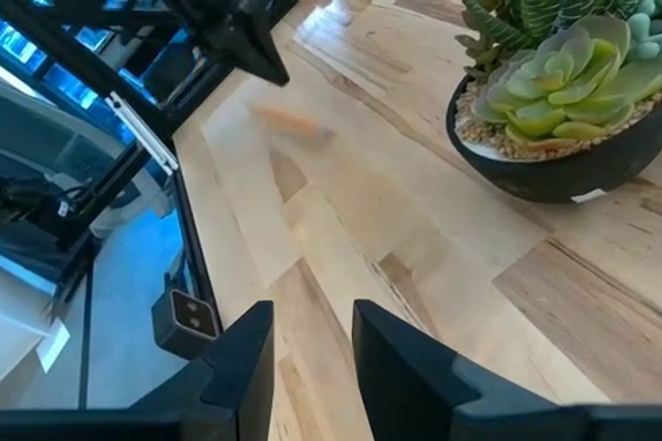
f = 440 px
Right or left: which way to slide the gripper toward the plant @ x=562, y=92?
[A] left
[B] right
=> [B]
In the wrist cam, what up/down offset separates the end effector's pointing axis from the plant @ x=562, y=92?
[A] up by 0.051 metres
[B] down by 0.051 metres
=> [A]
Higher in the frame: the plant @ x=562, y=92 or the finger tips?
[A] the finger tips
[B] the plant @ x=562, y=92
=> [B]
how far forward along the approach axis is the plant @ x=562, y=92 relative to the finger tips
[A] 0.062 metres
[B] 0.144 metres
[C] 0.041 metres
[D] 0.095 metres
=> [D]
